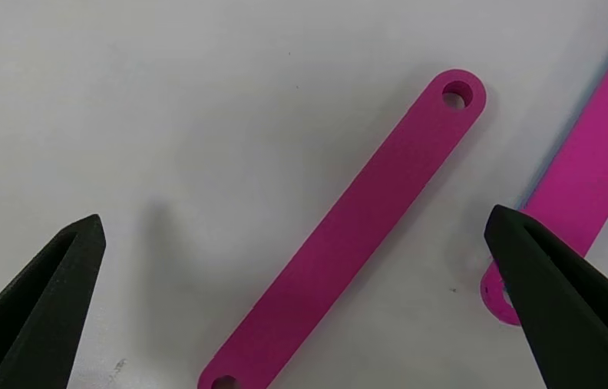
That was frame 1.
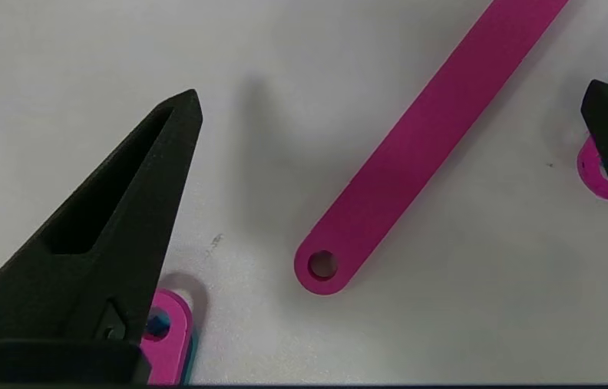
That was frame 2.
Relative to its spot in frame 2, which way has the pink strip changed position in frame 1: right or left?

left

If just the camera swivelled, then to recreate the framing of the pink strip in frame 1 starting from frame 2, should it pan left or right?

right

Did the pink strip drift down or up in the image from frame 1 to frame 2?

up

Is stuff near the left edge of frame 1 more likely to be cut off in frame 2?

no

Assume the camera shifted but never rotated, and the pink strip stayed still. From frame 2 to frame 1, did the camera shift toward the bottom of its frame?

no

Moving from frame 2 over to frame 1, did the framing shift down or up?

up

